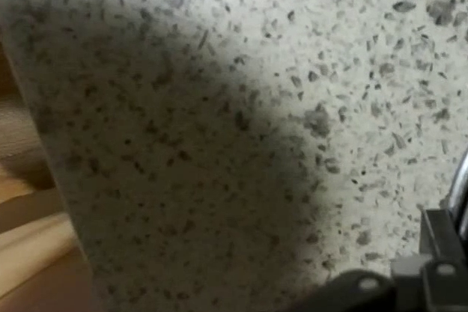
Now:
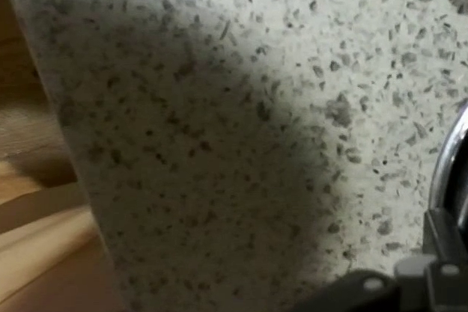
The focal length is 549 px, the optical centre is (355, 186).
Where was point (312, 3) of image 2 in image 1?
[290, 13]
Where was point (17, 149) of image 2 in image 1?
[10, 151]
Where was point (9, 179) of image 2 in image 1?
[1, 182]
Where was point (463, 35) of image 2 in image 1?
[441, 46]
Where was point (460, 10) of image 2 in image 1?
[438, 22]
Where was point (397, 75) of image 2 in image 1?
[376, 85]
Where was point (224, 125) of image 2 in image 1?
[202, 134]
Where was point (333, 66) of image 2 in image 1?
[311, 76]
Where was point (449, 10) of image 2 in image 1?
[427, 21]
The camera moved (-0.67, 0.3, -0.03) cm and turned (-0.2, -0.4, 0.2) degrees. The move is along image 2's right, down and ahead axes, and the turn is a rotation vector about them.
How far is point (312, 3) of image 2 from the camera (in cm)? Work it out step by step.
In image 1: (290, 13)
Lens distortion: small
With the camera's turn undone = (290, 13) rotated by (0.2, 0.4, -0.2) degrees = (293, 11)
Parallax in x = 293 − 312 = -19 px
Pixels from centre = 293 − 355 = -62 px
Depth = (focal length × move right − pixels from centre × move ahead) / parallax = (549 × (-0.67) − (-62) × (-0.03)) / (-19) = (-367.83 − 1.86) / (-19) = -369.69 / (-19) = 19.5 cm
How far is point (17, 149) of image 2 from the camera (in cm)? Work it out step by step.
In image 1: (10, 151)
Lens distortion: small
With the camera's turn undone = (10, 151) rotated by (0.2, 0.4, -0.2) degrees = (15, 150)
Parallax in x = 15 − 17 = -2 px, too small to triangulate
Depth ≈ 115.7 cm
